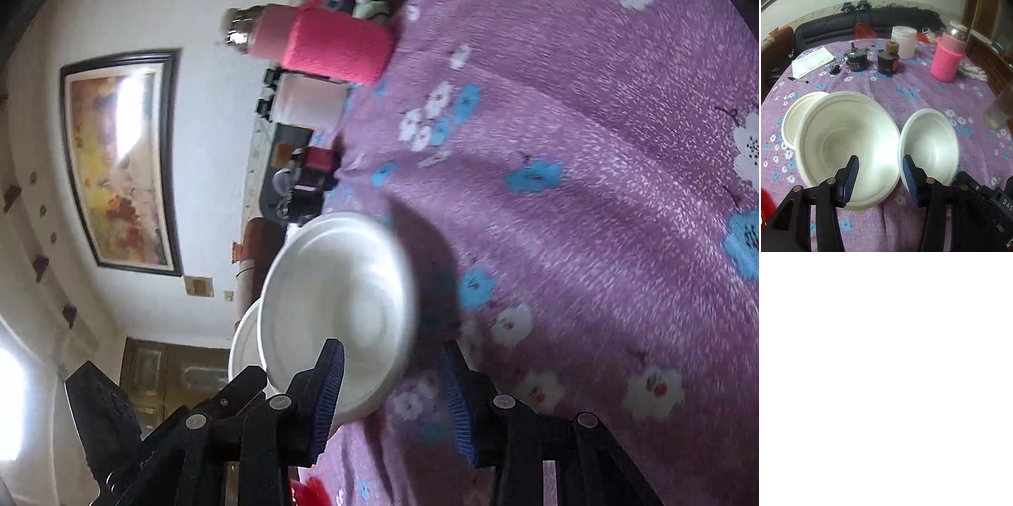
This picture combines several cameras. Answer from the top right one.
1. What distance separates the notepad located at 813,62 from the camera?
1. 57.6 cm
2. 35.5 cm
2
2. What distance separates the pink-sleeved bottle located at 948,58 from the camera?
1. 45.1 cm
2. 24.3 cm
2
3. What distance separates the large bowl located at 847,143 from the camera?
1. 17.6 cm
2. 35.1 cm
1
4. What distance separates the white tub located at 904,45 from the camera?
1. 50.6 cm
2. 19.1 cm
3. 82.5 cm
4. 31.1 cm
4
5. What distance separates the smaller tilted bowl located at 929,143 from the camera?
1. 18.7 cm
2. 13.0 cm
1
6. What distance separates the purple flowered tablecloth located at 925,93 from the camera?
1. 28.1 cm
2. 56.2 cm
1
